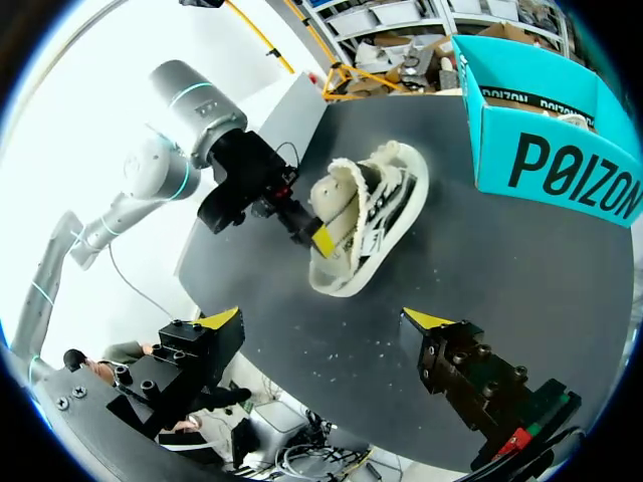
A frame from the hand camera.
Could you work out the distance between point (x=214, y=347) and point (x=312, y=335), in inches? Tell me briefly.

approx 10 inches

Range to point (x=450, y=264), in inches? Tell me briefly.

Depth: 10 inches.

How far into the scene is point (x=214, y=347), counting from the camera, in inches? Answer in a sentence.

The camera is 3 inches from point (x=214, y=347).

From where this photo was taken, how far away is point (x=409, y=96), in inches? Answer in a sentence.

It's roughly 16 inches from the lens.

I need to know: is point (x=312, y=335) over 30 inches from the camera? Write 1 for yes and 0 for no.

0

